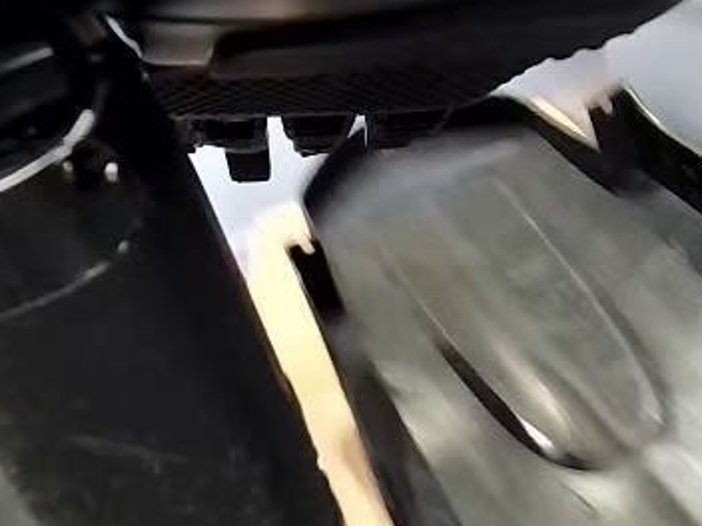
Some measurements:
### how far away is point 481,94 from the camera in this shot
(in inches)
I'd say 3.3 inches.

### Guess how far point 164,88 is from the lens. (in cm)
I'd say 6.9 centimetres.

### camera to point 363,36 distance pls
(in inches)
Approximately 2.6 inches.

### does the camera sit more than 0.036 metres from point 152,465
Yes

